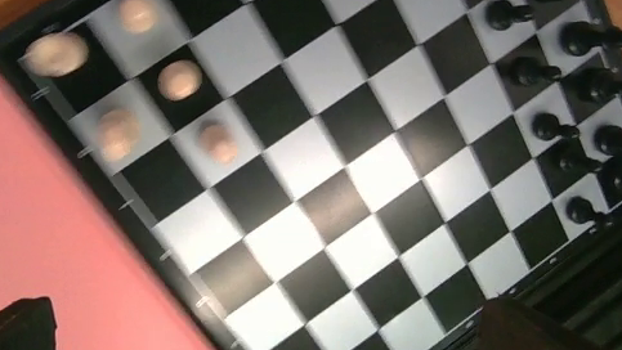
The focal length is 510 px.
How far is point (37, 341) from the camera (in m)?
0.09
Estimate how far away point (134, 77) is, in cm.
22.8
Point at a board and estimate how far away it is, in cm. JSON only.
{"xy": [392, 196], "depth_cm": 26.9}
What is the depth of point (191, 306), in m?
0.26
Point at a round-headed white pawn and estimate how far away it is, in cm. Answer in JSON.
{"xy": [57, 54], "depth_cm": 19.0}
